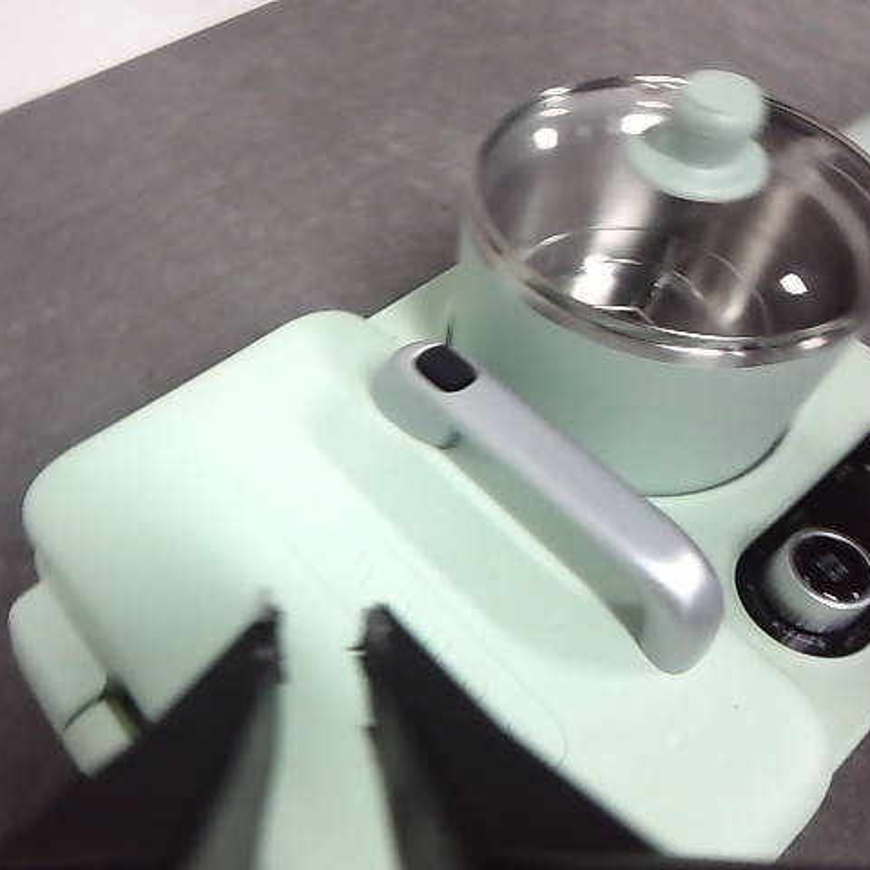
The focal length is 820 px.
How far must I translate sideways so my jaws align with the lid, in centimetres? right 18.1 cm
I'm the arm. In my wrist camera, how far is the lid above or below where I'm pointing, in centimetres? up 1.7 cm
Camera distance of the lid, in centimetres? 37.3 cm
